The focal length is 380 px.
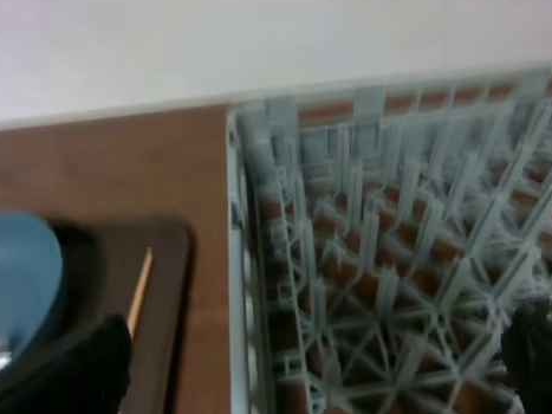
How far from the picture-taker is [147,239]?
1.382 feet

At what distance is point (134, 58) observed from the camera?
1.681 feet

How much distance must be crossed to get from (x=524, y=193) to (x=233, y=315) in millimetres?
341

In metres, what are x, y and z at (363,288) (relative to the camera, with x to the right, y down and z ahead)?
(0.082, 0.075, 0.349)

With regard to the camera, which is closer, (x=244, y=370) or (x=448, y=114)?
(x=244, y=370)

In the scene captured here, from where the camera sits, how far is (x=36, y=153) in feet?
1.78

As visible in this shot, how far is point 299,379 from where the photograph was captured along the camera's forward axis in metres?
0.30

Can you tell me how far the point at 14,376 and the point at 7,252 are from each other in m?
0.41

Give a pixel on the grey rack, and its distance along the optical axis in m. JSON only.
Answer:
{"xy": [456, 265], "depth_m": 0.269}

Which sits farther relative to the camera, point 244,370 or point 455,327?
point 455,327

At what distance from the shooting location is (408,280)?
1.143 ft

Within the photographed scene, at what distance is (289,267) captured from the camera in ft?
1.19

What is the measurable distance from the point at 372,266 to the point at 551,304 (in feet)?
0.52

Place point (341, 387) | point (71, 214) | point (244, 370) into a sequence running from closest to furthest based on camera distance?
point (244, 370) → point (341, 387) → point (71, 214)

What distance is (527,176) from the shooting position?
15.95 inches

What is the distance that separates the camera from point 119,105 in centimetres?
56.6

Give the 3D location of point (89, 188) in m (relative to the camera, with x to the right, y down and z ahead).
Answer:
(-0.225, -0.022, 0.486)

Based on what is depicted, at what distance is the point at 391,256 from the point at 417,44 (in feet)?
1.07
